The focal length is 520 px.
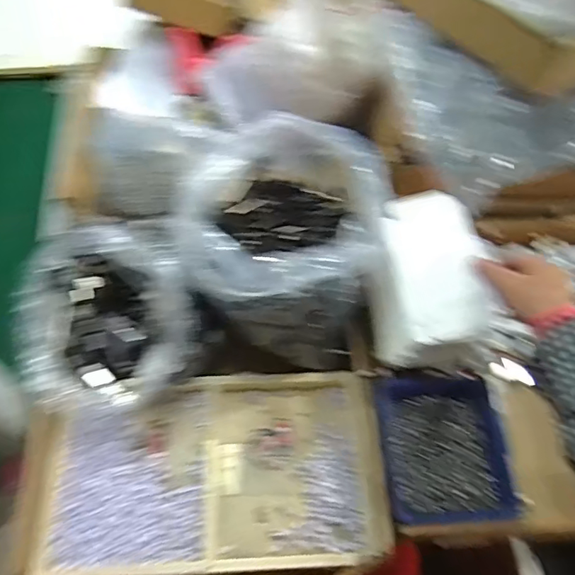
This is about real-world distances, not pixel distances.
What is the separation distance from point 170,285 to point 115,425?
0.165 m

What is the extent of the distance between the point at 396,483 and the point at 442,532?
0.195 feet

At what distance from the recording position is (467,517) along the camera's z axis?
504mm

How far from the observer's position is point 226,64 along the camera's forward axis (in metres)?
0.795

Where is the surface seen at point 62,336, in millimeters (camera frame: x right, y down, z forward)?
(-247, 53, 570)

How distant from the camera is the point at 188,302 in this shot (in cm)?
56.0

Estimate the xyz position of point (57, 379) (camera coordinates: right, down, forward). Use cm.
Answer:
(-23.7, 9.5, 53.4)

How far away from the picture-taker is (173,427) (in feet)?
1.885

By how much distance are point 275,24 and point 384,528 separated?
658mm

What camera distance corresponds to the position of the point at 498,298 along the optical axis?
519 mm

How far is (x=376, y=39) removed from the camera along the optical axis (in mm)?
644

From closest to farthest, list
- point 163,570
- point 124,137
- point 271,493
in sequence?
point 163,570 → point 271,493 → point 124,137

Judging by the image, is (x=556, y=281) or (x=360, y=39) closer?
(x=556, y=281)

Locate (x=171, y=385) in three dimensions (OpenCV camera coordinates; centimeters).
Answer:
(-13.0, 11.0, 58.0)

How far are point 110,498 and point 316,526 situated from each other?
0.210 m

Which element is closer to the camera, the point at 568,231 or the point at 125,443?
the point at 125,443

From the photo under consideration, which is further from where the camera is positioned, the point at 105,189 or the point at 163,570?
the point at 105,189

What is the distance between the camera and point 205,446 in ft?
1.821

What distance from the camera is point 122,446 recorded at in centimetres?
55.5

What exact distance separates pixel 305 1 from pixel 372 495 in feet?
2.063

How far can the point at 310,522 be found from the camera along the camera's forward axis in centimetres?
52.8

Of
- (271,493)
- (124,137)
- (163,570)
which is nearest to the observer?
(163,570)

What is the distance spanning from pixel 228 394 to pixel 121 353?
0.134m
